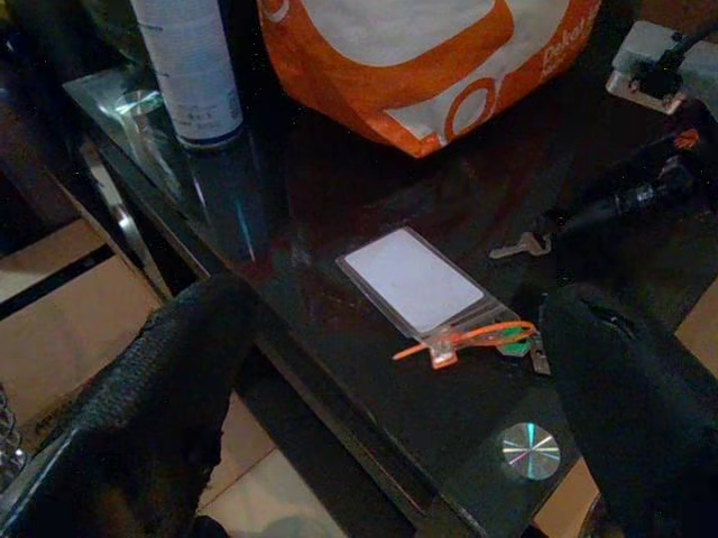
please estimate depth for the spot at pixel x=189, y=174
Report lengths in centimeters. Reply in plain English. The spot at pixel x=189, y=174 is at a depth of 39 cm.
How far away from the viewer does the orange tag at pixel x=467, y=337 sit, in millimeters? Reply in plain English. The camera is separated from the orange tag at pixel x=467, y=337 by 256 mm.
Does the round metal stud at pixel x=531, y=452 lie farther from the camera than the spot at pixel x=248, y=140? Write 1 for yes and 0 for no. 0
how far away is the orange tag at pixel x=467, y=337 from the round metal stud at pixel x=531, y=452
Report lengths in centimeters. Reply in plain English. The distance of the round metal stud at pixel x=531, y=452 from the orange tag at pixel x=467, y=337 is about 7 cm.
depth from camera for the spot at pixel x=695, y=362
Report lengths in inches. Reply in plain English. Measured from the camera, the spot at pixel x=695, y=362 is 3 in away.
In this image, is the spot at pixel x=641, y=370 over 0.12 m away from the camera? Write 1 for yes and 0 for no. 0
